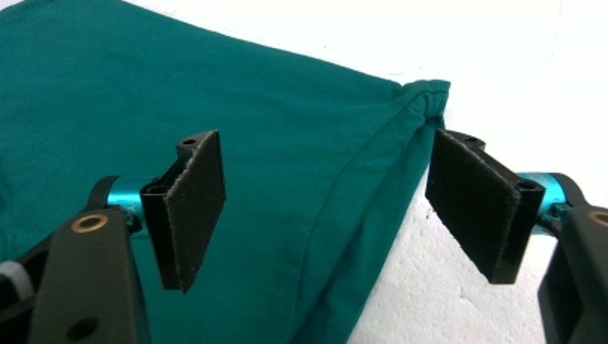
Operator: For the shirt @ (131, 87) and pixel (74, 211), whose distance to the camera is larger? Return JSON.
Robot: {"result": "shirt @ (131, 87)"}
Operator: Give the depth of pixel (377, 322) relative to the camera. Give it in cm. Return JSON.
Robot: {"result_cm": 13.0}
Operator: Quick one: depth of pixel (2, 123), in cm? Return JSON.
Robot: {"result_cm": 19.7}
Operator: Can you tell how far pixel (249, 53) is from the camera, in cm? Return JSON.
Robot: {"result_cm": 23.2}
Operator: Along the viewing direction, how far away is pixel (63, 57), in cm? Return JSON.
Robot: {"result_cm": 23.6}
Operator: Depth reading at pixel (523, 98), in cm? Return JSON.
Robot: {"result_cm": 20.2}
